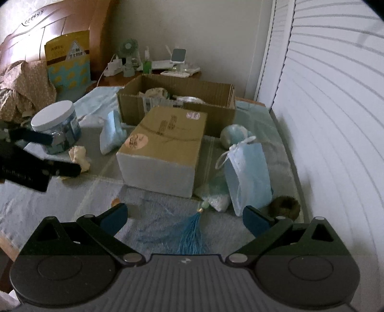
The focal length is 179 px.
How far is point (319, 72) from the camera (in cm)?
22.1
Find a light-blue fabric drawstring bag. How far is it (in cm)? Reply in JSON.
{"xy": [250, 175], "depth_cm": 19.5}
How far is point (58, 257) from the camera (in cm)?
4.4
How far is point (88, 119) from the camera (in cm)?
36.3
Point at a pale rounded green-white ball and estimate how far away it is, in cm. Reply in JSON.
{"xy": [231, 135], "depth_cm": 27.7}
